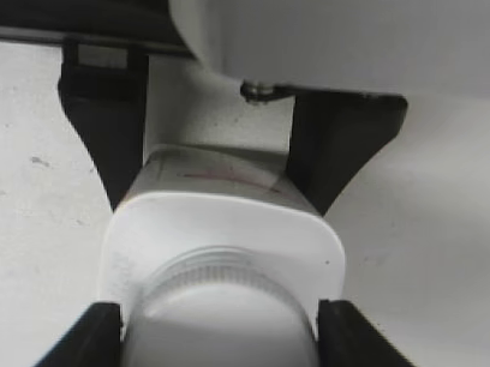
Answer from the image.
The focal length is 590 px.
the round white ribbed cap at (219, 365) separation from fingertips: 1.1 cm.
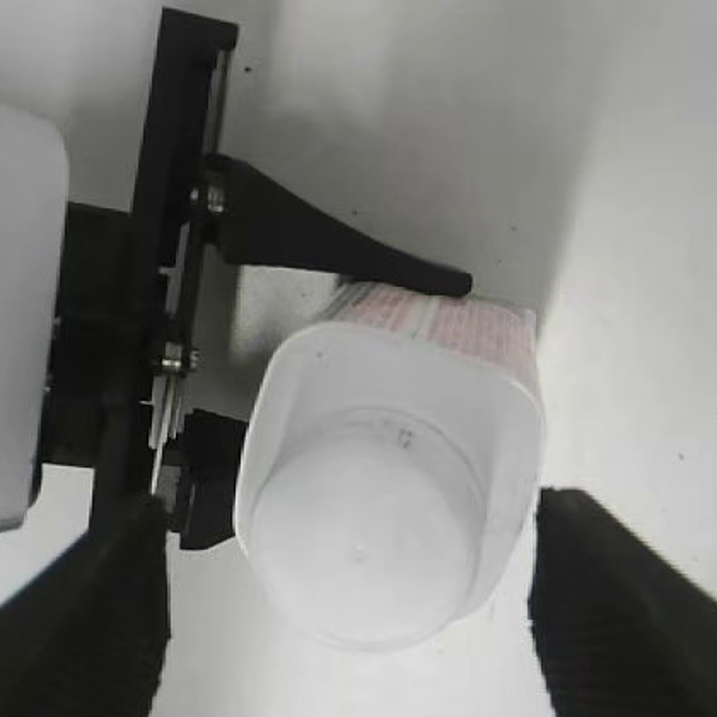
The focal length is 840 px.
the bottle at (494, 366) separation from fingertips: 5.3 cm.
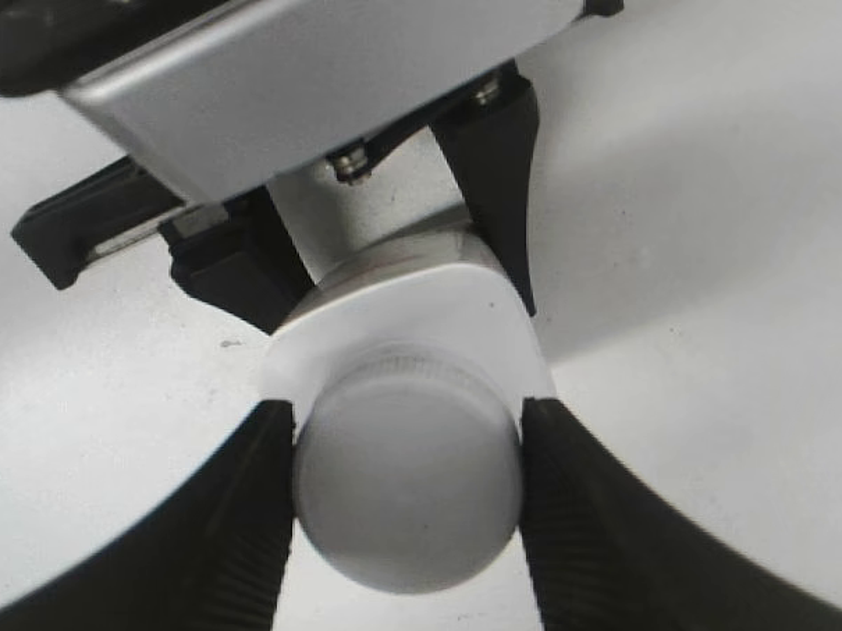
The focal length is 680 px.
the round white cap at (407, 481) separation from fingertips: 1.7 cm.
